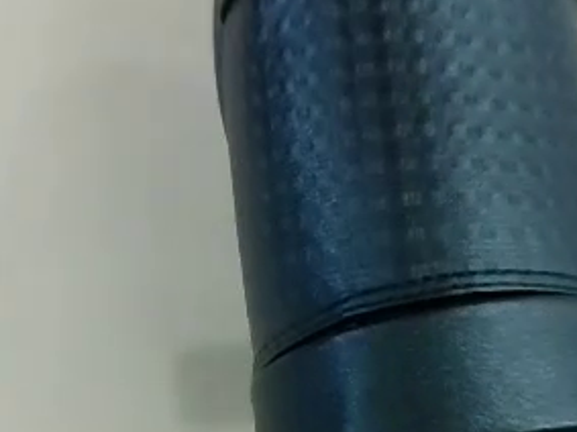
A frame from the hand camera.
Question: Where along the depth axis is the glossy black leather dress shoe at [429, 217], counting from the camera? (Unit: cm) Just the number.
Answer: 10

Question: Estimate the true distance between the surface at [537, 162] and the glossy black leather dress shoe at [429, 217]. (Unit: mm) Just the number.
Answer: 18

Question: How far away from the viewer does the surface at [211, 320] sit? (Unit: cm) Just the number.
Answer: 26

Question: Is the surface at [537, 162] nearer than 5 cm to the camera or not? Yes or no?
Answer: no

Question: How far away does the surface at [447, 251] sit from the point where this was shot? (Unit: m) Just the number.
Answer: 0.09

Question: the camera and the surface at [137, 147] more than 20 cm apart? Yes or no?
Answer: yes

